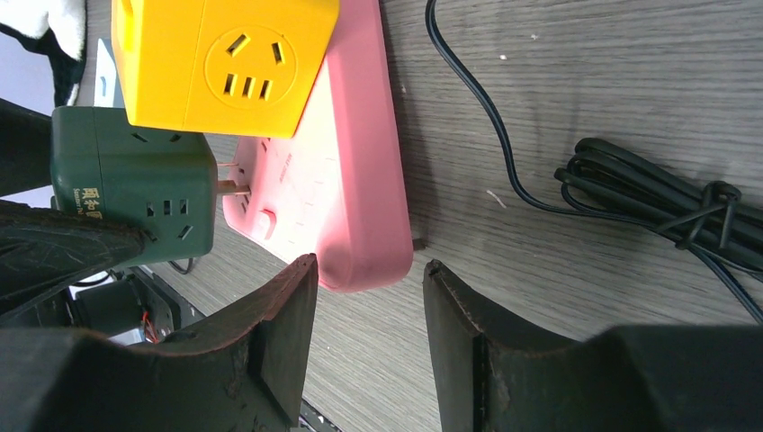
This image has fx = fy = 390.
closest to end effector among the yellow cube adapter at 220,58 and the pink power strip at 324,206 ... The pink power strip.
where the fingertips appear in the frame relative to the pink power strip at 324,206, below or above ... Below.
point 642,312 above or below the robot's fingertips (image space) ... Below.
